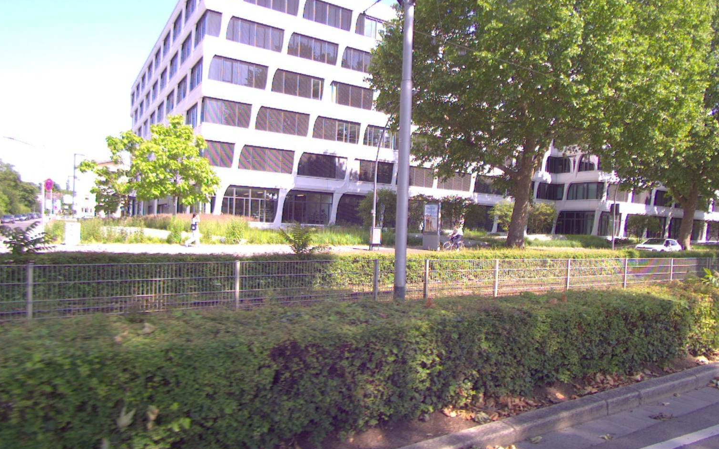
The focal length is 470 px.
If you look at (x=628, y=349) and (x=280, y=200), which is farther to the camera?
(x=280, y=200)

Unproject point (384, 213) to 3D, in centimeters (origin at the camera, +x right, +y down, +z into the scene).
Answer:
(190, -80, 3663)

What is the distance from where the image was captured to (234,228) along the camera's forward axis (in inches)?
1014

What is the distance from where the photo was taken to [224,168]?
132ft

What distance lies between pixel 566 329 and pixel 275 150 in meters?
40.9

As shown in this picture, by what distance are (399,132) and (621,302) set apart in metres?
4.36

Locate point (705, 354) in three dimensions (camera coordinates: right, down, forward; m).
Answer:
(4.64, 1.68, 6.50)

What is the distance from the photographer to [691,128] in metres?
38.9

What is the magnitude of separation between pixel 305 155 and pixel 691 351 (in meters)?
40.7

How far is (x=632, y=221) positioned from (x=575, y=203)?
290 inches

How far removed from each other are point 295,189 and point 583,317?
41017 mm

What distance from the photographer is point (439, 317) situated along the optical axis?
371 cm

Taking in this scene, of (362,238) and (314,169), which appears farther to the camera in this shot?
(314,169)

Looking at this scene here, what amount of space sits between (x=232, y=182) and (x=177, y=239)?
57.3 feet

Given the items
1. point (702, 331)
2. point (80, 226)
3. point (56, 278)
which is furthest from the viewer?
point (80, 226)

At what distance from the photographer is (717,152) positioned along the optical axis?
41.4 m

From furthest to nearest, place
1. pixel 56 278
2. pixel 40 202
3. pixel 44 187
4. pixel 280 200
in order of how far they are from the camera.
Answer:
pixel 280 200, pixel 40 202, pixel 44 187, pixel 56 278

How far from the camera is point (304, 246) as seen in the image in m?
10.9

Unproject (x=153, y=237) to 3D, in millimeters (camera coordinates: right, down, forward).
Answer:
(-10646, 642, 23653)

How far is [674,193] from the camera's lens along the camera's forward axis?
4985 cm

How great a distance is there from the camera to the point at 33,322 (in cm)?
563

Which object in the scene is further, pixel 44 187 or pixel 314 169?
pixel 314 169

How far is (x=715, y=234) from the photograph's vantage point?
2736 inches
